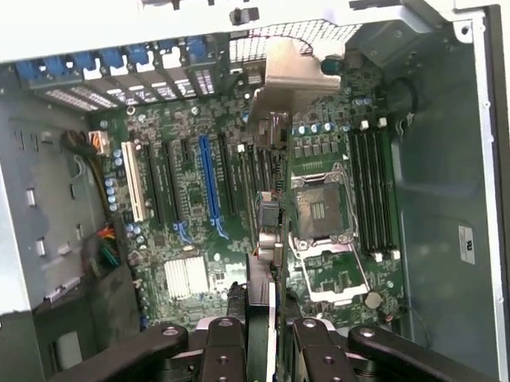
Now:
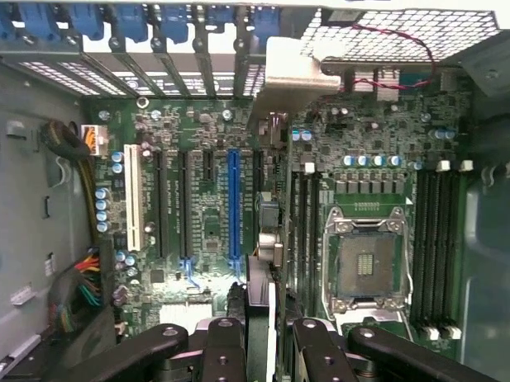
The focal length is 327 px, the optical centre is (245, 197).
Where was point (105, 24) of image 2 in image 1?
[96, 59]
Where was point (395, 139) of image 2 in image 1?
[326, 110]
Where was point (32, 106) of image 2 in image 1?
[54, 121]
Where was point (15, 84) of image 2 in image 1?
[42, 108]
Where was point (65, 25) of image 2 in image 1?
[71, 64]
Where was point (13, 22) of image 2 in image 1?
[40, 67]
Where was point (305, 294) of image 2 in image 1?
hidden
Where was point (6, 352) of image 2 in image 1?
[60, 283]
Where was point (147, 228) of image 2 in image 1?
[147, 204]
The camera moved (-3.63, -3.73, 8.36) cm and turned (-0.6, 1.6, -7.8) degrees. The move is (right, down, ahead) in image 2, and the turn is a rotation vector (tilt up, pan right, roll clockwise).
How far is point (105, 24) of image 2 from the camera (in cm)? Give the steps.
In image 1: (96, 59)
Lens distortion: small
Without the rotation = (96, 59) rotated by (0.6, -1.6, 7.8) degrees = (105, 33)
Parallax in y = 33 - 24 = 9 px, too small to triangulate
Estimated depth: about 15.1 cm
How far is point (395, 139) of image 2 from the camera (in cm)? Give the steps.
In image 1: (326, 110)
Lens distortion: small
Without the rotation = (326, 110) rotated by (0.6, -1.6, 7.8) degrees = (328, 118)
Parallax in x = 328 - 395 = -67 px
Pixels from centre = 328 - 245 = 83 px
Depth = (focal length * move right - pixels from centre * move ahead) / parallax = (327 * (-3.63) - 83 * 8.36) / (-67) = (-1187.01 - 693.88) / (-67) = -1880.89 / (-67) = 28.1 cm
